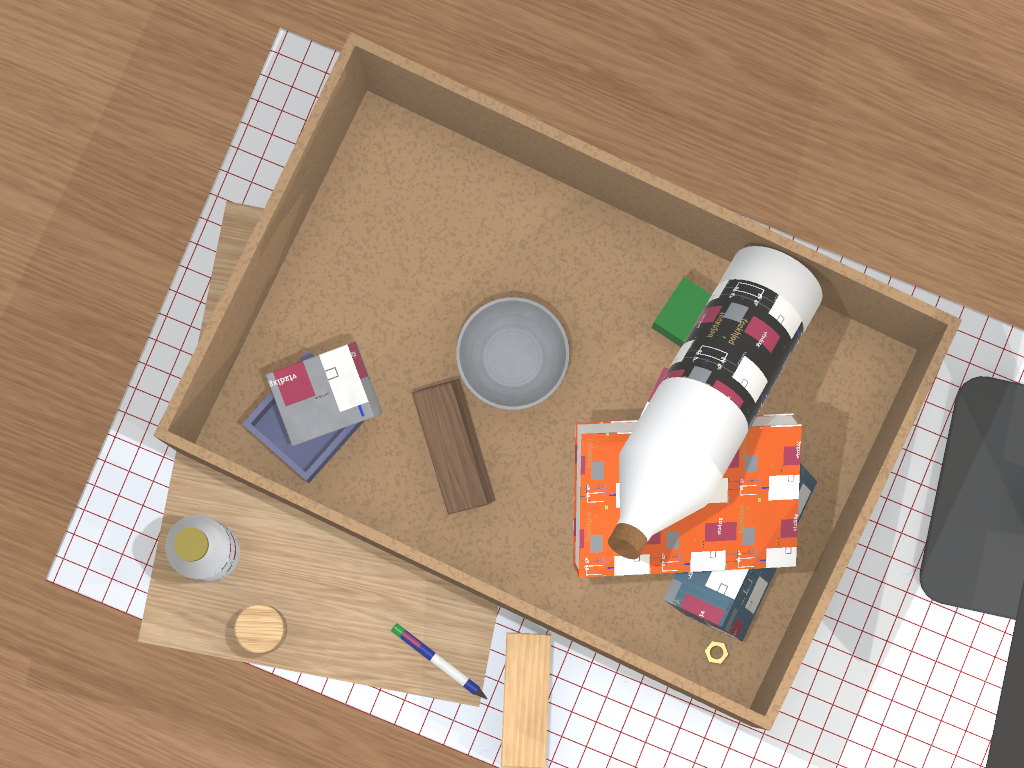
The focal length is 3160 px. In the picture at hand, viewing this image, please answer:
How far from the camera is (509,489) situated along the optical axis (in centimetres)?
299.5

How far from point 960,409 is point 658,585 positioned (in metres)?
0.331

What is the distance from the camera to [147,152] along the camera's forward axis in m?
3.643

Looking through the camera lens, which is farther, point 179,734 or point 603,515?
point 179,734

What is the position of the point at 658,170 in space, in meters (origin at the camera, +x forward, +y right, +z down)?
(3.640, 0.169, -0.246)

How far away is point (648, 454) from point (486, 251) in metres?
0.386

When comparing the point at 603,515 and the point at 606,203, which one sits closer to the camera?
the point at 603,515

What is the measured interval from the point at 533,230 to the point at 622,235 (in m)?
0.085

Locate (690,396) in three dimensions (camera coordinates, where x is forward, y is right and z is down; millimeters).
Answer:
(2734, 154, 11)

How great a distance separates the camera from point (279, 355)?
3.007m

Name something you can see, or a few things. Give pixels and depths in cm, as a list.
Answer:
- block (525, 700): 293.4 cm
- pen (437, 660): 297.3 cm

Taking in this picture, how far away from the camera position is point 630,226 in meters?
3.017

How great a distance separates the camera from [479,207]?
3019 millimetres

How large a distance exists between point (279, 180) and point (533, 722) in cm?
55.9

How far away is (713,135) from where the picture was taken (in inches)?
143.45

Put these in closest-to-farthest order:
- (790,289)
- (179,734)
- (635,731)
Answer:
(790,289)
(635,731)
(179,734)

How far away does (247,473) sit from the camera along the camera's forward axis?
2779 millimetres

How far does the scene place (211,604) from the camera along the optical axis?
2.988 m
